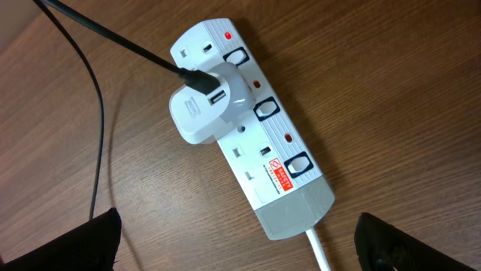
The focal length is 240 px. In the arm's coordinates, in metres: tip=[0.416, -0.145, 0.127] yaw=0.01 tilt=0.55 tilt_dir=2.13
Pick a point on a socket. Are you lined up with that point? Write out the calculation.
Socket: at (255, 129)
Spot straight below the gripper: (280, 181)
Gap right in the image ≈ -0.021 m
Gap up in the image ≈ 0.044 m
Image right, in the arm's axes = (cos(yaw), sin(yaw)) = (cos(0.01), sin(0.01)) = (1.000, 0.010)
Image up, in the arm's axes = (-sin(yaw), cos(yaw)) = (-0.010, 1.000)
Move = gap right * image right + gap up * image up = -0.021 * (1.000, 0.010) + 0.044 * (-0.010, 1.000) = (-0.021, 0.044) m
Target = tip + move = (0.416, -0.145) + (-0.021, 0.044) = (0.395, -0.101) m
Distance to move = sqrt((-0.021)^2 + 0.044^2) = 0.049 m
Lined up (within 0.02 m)? 0.049 >= 0.02, so no
